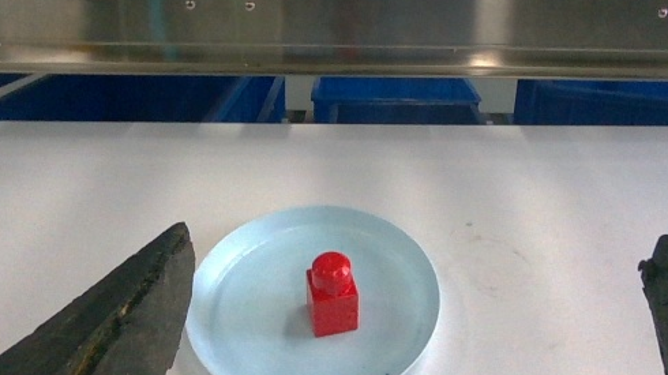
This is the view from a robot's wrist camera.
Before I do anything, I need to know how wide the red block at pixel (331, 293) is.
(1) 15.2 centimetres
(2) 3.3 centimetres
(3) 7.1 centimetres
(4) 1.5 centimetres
2
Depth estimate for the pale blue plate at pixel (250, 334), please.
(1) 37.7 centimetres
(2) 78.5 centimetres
1
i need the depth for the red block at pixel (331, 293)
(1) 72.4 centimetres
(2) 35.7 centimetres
2
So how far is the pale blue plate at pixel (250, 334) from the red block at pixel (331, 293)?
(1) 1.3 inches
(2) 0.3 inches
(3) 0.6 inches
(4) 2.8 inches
4
